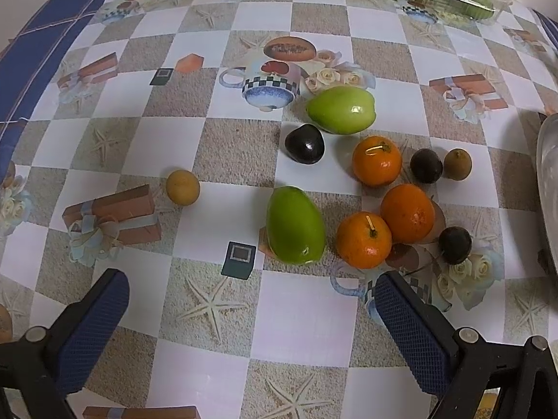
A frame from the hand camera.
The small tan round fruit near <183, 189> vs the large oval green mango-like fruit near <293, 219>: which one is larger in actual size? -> the large oval green mango-like fruit
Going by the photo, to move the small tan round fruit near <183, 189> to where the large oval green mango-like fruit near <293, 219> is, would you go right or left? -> right
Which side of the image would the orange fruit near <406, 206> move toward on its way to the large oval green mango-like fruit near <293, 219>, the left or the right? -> left
